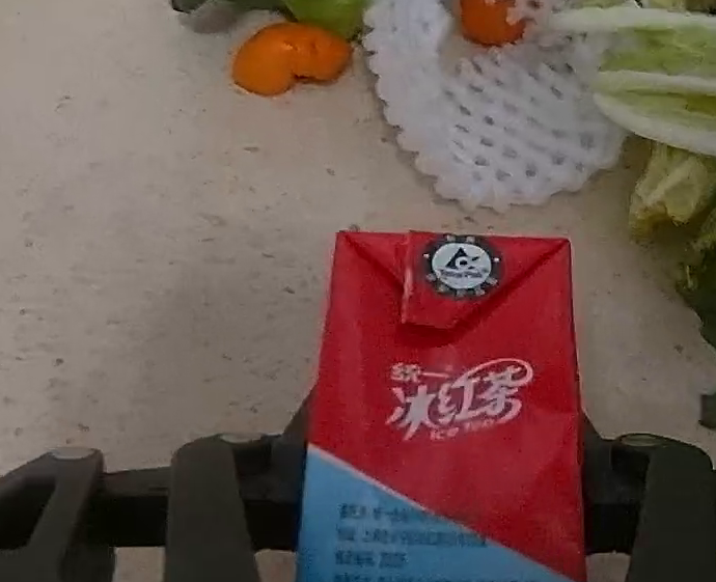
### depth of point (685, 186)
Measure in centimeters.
around 18.9 centimeters

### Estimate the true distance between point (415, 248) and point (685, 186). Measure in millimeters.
around 107 millimeters

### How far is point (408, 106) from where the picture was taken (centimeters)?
around 19.9 centimeters

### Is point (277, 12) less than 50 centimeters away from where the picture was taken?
yep

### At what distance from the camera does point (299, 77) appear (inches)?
around 9.7 inches

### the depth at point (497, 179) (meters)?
around 0.215 meters

